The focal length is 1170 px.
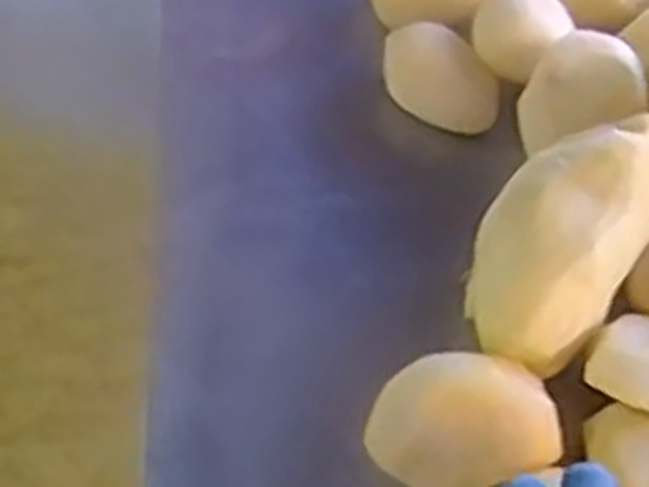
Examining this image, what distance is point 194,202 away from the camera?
2.099 feet

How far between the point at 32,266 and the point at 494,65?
568 millimetres

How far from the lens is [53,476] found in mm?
972

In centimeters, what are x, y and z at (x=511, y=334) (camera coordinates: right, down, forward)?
(8.7, 4.2, 54.2)

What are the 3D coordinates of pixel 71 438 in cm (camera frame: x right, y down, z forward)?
(-21.6, 16.6, 98.7)

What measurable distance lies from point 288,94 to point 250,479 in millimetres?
239

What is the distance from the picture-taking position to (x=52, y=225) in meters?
1.091

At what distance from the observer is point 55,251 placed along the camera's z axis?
107.8 cm

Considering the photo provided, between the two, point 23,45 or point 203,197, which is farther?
point 23,45

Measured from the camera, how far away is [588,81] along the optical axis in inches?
24.75

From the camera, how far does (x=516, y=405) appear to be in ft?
1.732

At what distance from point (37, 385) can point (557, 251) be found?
0.599 metres

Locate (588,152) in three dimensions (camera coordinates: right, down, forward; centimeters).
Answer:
(12.5, -4.3, 55.7)

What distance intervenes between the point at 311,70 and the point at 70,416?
0.441 meters

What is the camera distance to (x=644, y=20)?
0.654 m

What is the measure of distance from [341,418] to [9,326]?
553 mm

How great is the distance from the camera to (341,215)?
0.642 m

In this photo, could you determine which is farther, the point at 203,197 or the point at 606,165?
the point at 203,197

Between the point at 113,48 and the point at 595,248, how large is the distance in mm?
719

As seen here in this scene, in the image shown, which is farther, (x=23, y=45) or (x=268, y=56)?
(x=23, y=45)

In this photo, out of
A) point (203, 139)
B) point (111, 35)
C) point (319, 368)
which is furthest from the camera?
point (111, 35)

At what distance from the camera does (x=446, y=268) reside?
2.041 ft

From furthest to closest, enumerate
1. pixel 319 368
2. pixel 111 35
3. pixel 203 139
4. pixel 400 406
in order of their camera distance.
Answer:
pixel 111 35 → pixel 203 139 → pixel 319 368 → pixel 400 406
